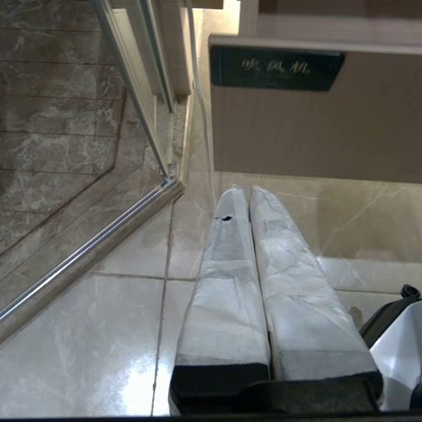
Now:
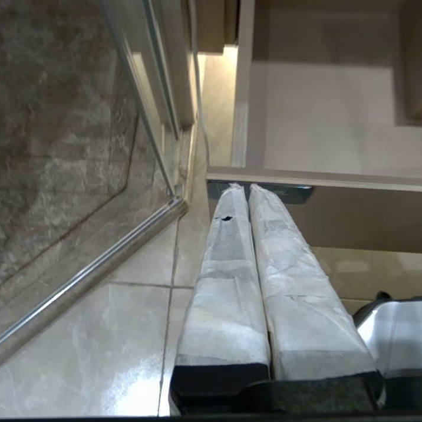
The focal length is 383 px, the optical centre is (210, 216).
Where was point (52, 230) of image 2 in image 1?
[30, 215]
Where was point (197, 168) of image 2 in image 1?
[193, 144]
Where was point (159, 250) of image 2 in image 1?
[151, 237]
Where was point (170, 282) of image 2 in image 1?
[164, 273]
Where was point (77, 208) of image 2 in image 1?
[58, 191]
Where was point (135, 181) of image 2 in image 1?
[124, 160]
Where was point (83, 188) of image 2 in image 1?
[65, 168]
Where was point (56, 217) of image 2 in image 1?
[35, 200]
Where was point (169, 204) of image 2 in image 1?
[162, 185]
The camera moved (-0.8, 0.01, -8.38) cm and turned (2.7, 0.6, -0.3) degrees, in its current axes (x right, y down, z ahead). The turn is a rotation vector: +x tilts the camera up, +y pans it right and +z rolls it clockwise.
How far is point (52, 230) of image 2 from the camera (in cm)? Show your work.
Same point in image 1: (30, 215)
Lens distortion: small
Without the rotation = (30, 215) rotated by (-2.7, -0.6, 0.3) degrees = (25, 232)
Shift in x = 25 - 52 = -27 px
Pixels from centre = 25 - 210 = -185 px
Depth = (focal length * move right - pixels from centre * move ahead) / shift = (383 * (-0.8) - (-185) * (-8.38)) / (-27) = (-306.4 - 1550.3) / (-27) = -1856.7 / (-27) = 68.8 cm
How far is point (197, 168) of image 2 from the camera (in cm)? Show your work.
Same point in image 1: (193, 144)
Lens distortion: small
Without the rotation = (193, 144) rotated by (-2.7, -0.6, 0.3) degrees = (189, 162)
Shift in x = 189 - 197 = -8 px, too small to triangulate
Depth by eye ≈ 75.1 cm
